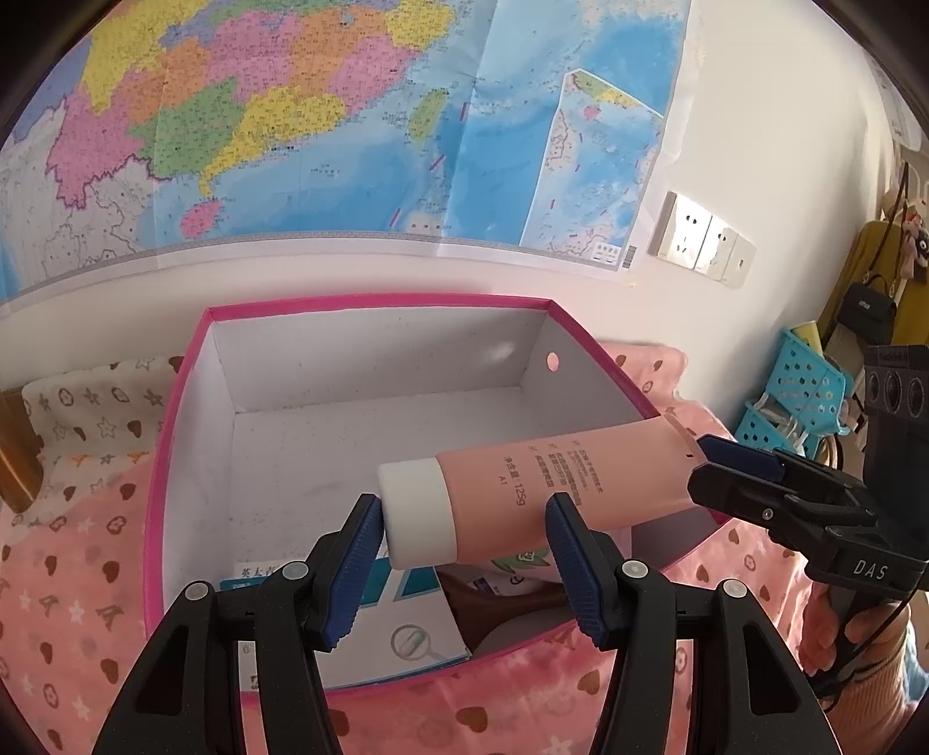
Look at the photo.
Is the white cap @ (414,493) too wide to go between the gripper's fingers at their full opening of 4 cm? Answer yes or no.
no
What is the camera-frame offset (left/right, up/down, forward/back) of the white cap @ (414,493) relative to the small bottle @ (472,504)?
left by 1.9 cm, up by 0.4 cm and back by 0.2 cm
